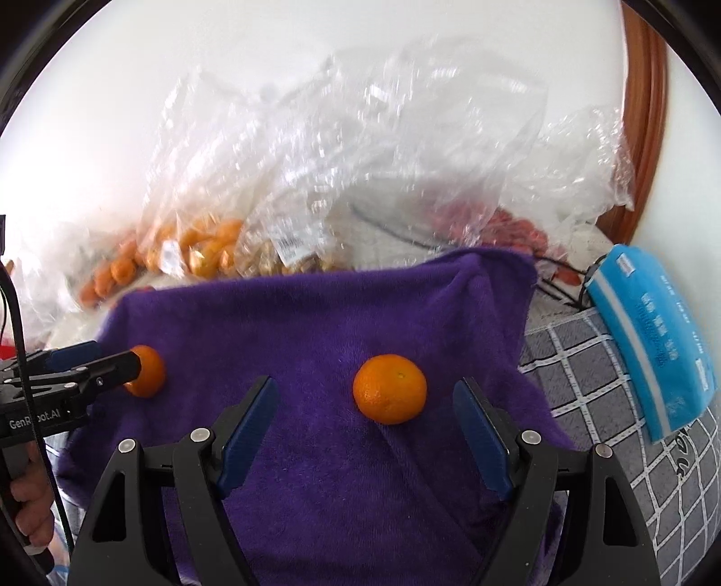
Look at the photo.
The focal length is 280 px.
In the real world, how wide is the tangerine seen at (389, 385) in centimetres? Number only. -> 4.0
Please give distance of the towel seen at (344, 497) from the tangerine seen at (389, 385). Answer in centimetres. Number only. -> 6.8
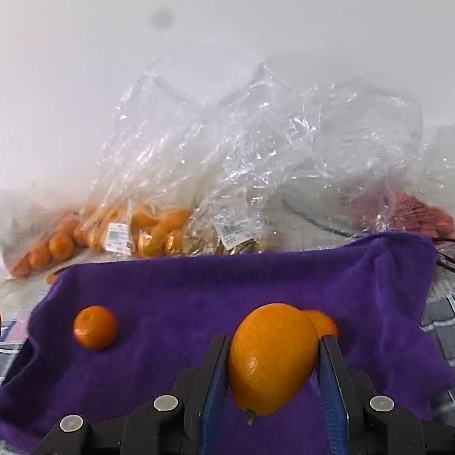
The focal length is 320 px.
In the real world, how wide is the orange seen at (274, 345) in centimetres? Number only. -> 3.8
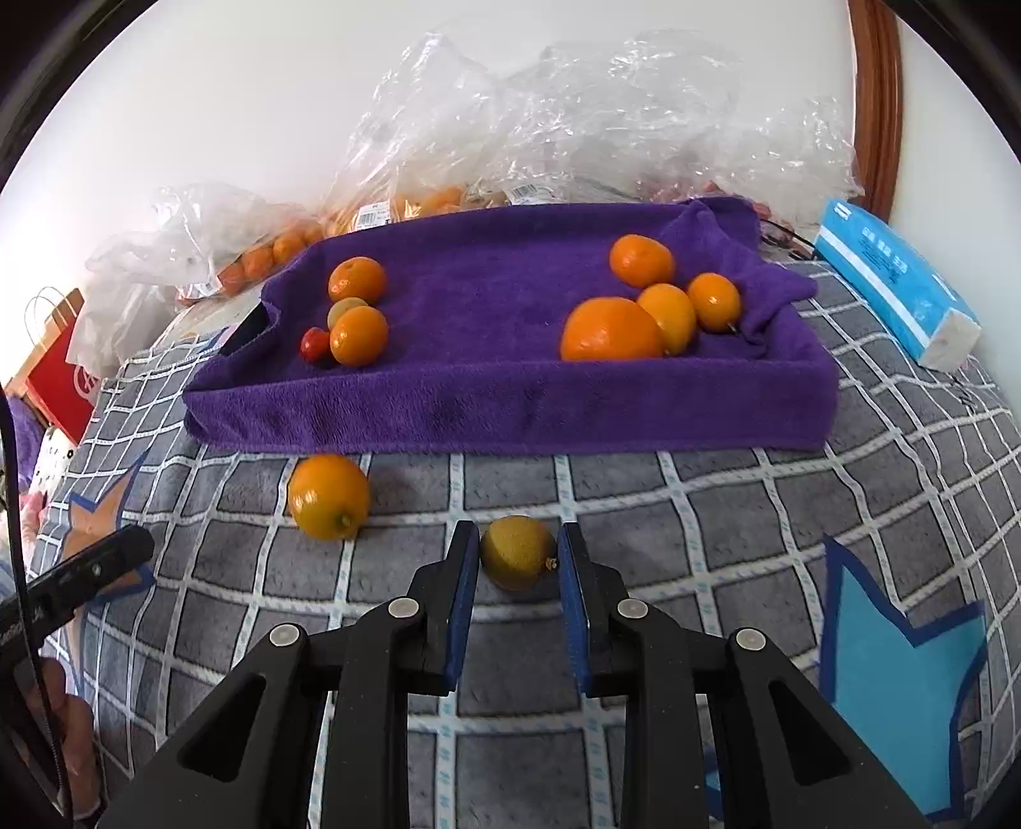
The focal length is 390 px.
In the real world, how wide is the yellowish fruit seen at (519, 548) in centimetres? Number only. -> 2.3
